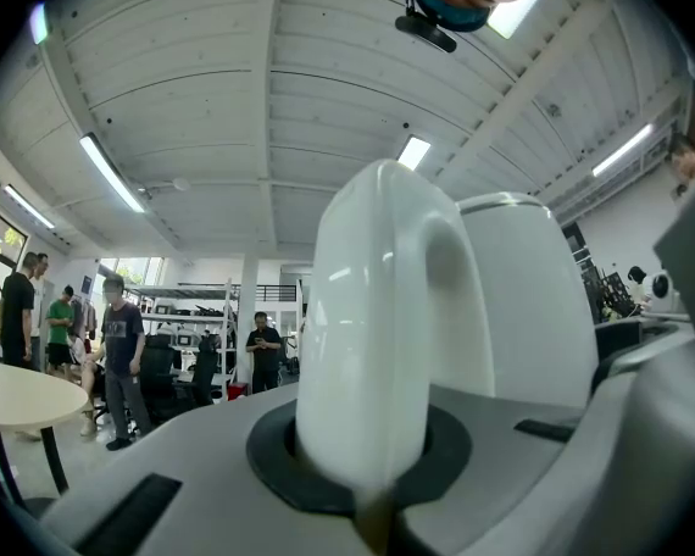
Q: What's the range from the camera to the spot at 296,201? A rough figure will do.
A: around 222 cm
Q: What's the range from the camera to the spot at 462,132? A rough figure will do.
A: around 134 cm
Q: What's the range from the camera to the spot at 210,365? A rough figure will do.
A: around 146 cm
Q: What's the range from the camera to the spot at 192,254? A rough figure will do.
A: around 263 cm
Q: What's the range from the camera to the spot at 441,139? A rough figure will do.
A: around 145 cm
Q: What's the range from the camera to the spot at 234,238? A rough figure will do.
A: around 277 cm
